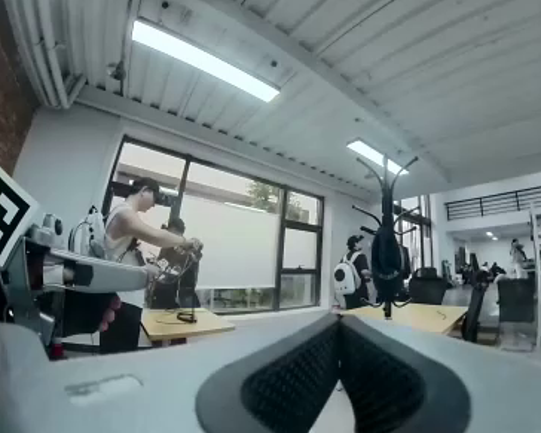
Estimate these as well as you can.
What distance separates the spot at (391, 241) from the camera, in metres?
0.8 m

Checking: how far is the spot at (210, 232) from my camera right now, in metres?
3.5 m

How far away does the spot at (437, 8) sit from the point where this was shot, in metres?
0.9 m

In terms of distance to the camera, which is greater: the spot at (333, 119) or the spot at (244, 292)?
The spot at (244, 292)

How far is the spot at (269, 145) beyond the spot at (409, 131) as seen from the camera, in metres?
1.0 m

